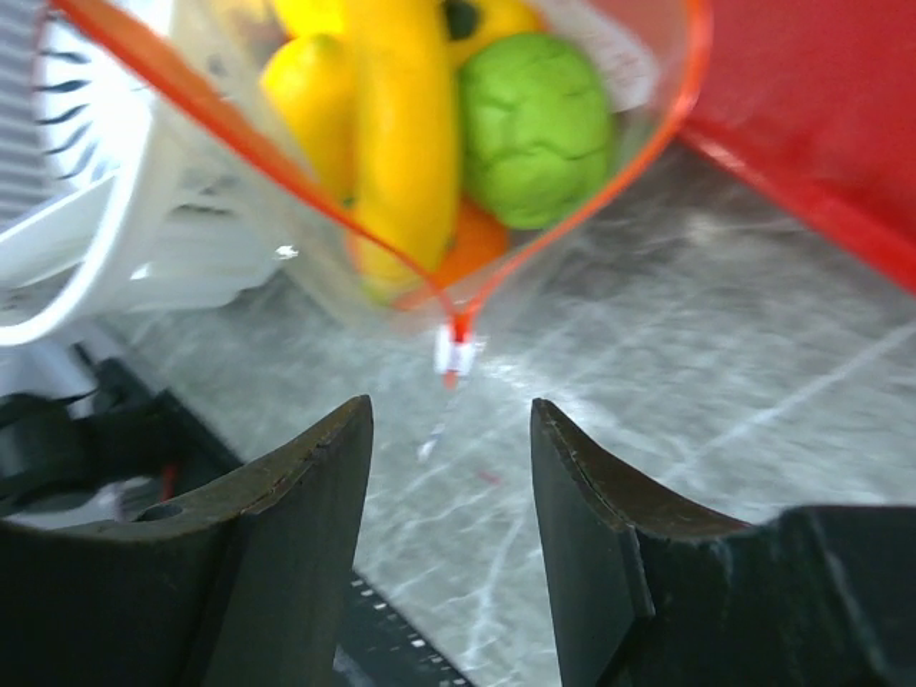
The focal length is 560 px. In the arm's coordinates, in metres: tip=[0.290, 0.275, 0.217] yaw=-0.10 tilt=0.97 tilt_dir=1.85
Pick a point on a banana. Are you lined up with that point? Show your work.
Banana: at (408, 142)
Going straight down, the gripper lands at: (628, 371)
Offset right in the image: about -0.036 m
Offset up in the image: about 0.087 m
Image right, in the arm's axes = (cos(yaw), sin(yaw)) = (cos(-0.10), sin(-0.10)) = (0.995, -0.100)
Image up, in the arm's axes = (-sin(yaw), cos(yaw)) = (0.100, 0.995)
Move = offset right * image right + offset up * image up = -0.036 * (0.995, -0.100) + 0.087 * (0.100, 0.995) = (-0.027, 0.090) m
New position = tip + move = (0.290, 0.275) + (-0.027, 0.090) = (0.263, 0.365) m
Length of the move = sqrt((-0.027)^2 + 0.090^2) = 0.094 m
Lined up (within 0.02 m)? 0.094 >= 0.02, so no
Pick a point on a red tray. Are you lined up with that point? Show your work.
Red tray: at (806, 110)
Going straight down, the gripper lands at: (628, 371)
Offset right in the image: about 0.089 m
Offset up in the image: about 0.133 m
Image right, in the arm's axes = (cos(yaw), sin(yaw)) = (cos(-0.10), sin(-0.10)) = (0.995, -0.100)
Image up, in the arm's axes = (-sin(yaw), cos(yaw)) = (0.100, 0.995)
Move = offset right * image right + offset up * image up = 0.089 * (0.995, -0.100) + 0.133 * (0.100, 0.995) = (0.102, 0.123) m
New position = tip + move = (0.290, 0.275) + (0.102, 0.123) = (0.392, 0.398) m
Length of the move = sqrt(0.102^2 + 0.123^2) = 0.160 m
Lined up (within 0.02 m)? 0.160 >= 0.02, so no
